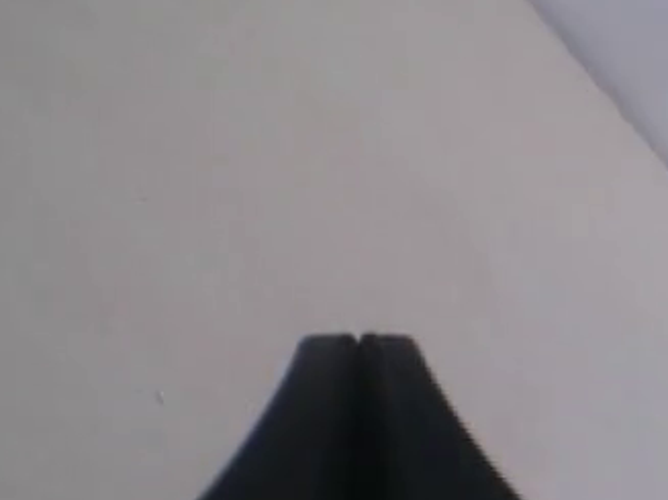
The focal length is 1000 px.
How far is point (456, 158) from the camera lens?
535mm

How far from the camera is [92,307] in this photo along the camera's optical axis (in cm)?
32.0

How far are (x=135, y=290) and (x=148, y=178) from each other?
0.044 meters

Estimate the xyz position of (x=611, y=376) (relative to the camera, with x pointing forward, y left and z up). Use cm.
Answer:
(57.3, -15.6, -7.0)

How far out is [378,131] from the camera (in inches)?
19.07

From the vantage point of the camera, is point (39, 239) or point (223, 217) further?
point (223, 217)

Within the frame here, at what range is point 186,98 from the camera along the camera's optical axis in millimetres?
388

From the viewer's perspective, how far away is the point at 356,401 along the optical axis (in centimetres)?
10.0

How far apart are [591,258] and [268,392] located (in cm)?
31.3

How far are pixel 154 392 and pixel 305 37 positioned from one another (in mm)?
207

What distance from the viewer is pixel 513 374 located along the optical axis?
49.5 centimetres

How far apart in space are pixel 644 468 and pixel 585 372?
62 mm

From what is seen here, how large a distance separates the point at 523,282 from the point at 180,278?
0.793 ft

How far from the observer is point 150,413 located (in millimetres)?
322

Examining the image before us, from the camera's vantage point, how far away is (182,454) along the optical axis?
326mm

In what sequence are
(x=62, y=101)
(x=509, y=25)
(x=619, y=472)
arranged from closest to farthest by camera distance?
1. (x=62, y=101)
2. (x=619, y=472)
3. (x=509, y=25)

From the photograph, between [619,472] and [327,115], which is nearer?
[327,115]

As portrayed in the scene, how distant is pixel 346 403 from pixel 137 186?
26.5 centimetres

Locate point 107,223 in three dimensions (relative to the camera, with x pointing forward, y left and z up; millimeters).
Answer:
(336, 75, 9)

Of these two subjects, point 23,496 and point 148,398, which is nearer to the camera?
point 23,496

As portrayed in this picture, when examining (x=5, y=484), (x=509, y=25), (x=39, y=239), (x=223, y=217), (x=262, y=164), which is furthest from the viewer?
(x=509, y=25)

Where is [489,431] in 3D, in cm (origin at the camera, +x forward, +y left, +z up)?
(46.2, -7.0, -8.1)

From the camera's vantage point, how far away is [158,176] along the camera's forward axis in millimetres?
361
